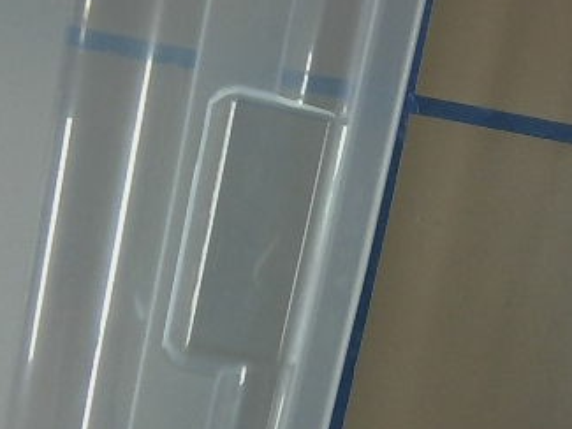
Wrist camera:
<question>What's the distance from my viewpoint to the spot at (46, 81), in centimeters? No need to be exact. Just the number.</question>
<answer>42</answer>
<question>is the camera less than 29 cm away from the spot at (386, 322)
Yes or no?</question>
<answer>no</answer>
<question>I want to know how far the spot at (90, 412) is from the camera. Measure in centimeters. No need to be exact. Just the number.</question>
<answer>46</answer>
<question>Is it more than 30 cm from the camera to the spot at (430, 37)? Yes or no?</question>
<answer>yes</answer>
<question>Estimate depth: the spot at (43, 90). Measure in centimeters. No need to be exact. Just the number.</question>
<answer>42</answer>
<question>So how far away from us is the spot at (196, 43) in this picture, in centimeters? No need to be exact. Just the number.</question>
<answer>41</answer>
